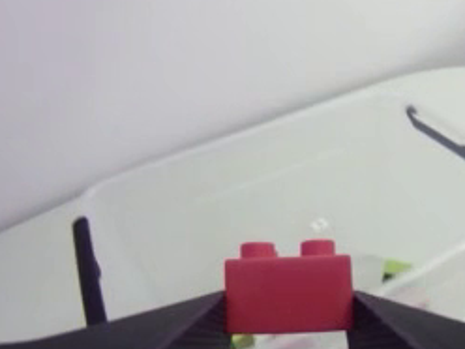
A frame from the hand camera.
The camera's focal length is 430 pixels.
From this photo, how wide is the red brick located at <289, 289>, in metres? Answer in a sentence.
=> The width across the red brick located at <289, 289> works out to 0.02m.
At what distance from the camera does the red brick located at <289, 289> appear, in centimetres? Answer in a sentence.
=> The red brick located at <289, 289> has a depth from the camera of 10cm.
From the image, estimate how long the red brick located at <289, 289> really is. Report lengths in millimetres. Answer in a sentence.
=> At its longest, the red brick located at <289, 289> measures roughly 32mm.
